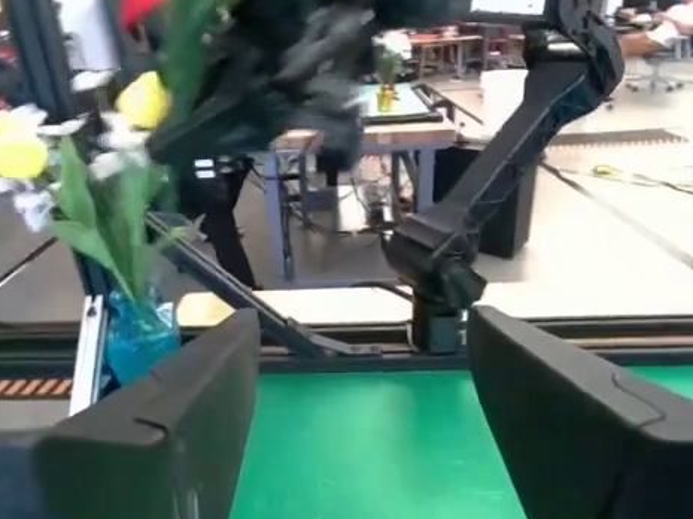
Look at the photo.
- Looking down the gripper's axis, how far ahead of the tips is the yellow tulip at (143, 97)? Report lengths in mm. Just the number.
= 200
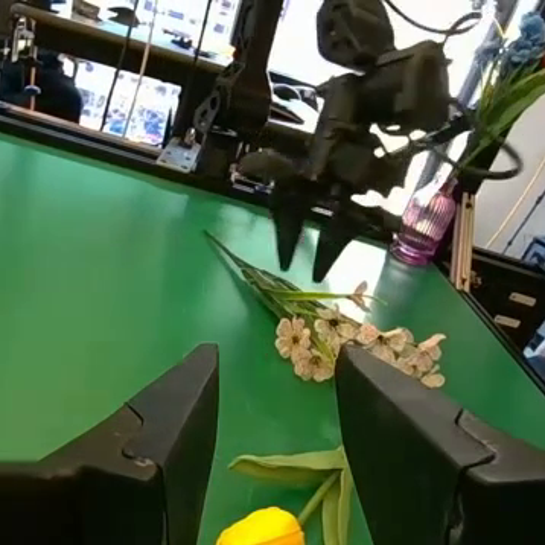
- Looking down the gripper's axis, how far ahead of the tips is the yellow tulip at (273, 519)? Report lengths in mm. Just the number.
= 85
